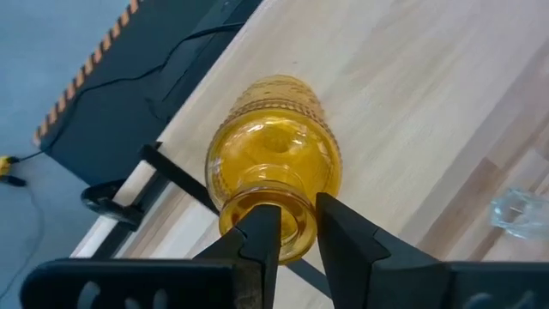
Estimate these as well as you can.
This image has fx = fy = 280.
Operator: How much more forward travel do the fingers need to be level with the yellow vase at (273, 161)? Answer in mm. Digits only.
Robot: 12
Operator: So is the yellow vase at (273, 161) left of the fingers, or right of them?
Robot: left
